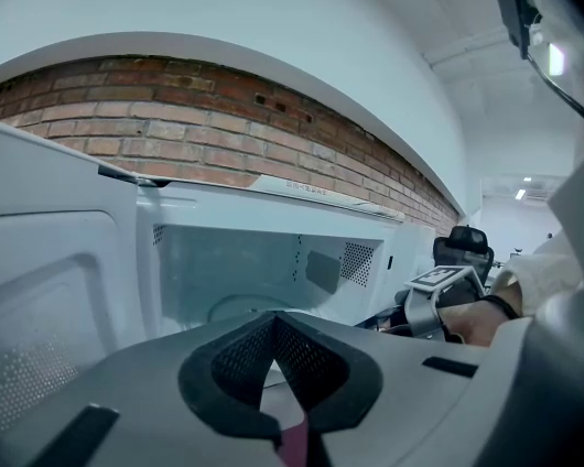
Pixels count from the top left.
What distance separates pixel x=374, y=263 from the camera? -> about 0.252 m
Now find how far pixel x=309, y=142 is from pixel x=310, y=197. -> about 0.501 m
Please give distance of pixel x=374, y=263 from pixel x=128, y=159. -> about 0.624 m
How much distance lies between pixel x=282, y=82 and pixel x=310, y=308, point to point? -> about 0.670 m
Checking: how far is pixel x=421, y=183 from my camera right now? -> about 1.102 m
From the camera, how far is pixel x=309, y=142? -> about 0.573 m
Camera distance of pixel x=310, y=308? -> about 0.361 m
